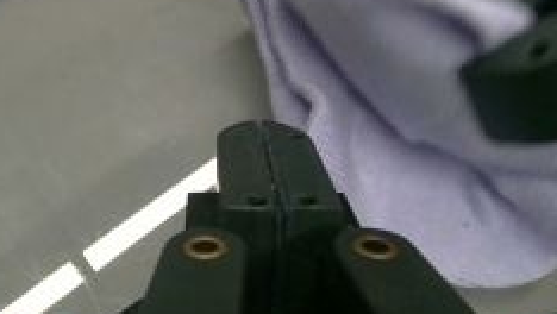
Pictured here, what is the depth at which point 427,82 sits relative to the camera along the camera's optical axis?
0.092 metres

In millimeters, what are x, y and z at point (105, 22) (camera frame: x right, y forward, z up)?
(-47, 134, 37)

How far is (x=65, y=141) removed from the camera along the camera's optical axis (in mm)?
115

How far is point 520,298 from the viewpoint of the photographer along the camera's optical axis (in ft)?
0.387

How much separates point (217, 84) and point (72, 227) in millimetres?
52

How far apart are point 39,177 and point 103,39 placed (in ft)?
0.140

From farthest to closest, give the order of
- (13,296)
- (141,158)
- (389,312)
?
(141,158)
(13,296)
(389,312)

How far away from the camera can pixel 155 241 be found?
4.32 inches

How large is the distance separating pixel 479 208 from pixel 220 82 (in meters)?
0.067

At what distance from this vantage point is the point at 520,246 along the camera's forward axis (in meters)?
0.119

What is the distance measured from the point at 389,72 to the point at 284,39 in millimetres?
24

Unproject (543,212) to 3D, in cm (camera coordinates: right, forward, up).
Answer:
(5.5, 11.7, -1.1)

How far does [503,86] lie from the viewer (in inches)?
3.56

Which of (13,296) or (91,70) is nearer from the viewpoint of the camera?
(13,296)

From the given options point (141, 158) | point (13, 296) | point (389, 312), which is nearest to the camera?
point (389, 312)

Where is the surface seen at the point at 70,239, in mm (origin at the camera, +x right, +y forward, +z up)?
(-44, 105, -18)

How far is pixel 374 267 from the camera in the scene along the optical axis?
2.14 inches

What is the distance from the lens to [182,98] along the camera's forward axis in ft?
0.422

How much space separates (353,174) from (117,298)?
5.5 centimetres

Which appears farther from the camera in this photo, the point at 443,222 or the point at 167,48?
the point at 167,48

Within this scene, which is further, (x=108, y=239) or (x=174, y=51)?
(x=174, y=51)

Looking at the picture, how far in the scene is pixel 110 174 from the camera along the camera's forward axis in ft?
0.374

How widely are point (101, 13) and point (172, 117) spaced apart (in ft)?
0.126
